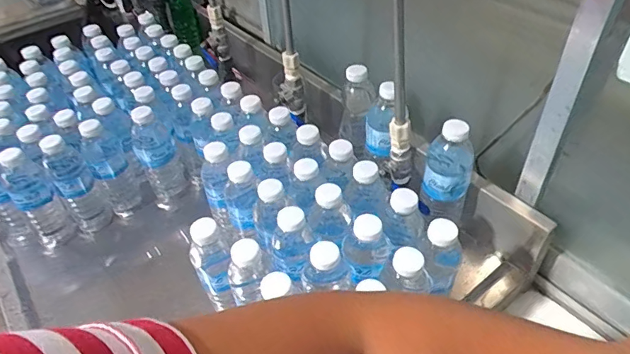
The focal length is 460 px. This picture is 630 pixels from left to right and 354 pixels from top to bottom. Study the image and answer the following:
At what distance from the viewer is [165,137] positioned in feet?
2.628

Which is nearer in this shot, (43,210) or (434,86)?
(43,210)

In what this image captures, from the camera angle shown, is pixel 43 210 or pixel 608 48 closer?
pixel 608 48

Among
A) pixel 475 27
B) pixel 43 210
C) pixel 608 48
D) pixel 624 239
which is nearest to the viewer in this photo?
pixel 608 48

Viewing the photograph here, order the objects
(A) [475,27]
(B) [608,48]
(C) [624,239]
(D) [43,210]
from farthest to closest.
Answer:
(A) [475,27]
(D) [43,210]
(C) [624,239]
(B) [608,48]

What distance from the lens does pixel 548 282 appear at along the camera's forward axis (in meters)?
0.656

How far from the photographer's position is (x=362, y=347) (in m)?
0.303

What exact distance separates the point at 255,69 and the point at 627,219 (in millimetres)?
827

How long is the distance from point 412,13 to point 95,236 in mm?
740

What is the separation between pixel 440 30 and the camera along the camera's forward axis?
981mm

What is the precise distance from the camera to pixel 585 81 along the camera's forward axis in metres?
0.509

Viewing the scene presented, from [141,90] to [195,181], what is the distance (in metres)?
0.189

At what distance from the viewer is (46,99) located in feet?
2.777

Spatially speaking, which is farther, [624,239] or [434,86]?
[434,86]

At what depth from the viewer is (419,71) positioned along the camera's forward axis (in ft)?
3.379

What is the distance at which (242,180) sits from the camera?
1.986 ft

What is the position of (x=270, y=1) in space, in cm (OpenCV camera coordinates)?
(-10.6, -42.2, 110.6)

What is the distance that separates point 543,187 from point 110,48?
860 millimetres

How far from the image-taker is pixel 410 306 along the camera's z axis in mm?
326

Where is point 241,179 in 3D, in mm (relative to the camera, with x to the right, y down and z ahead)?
(-97, 3, 603)

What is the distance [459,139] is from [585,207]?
0.206 metres

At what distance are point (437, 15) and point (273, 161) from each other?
0.554 meters

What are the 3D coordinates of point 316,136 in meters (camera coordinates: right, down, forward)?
(0.002, -0.057, 0.652)
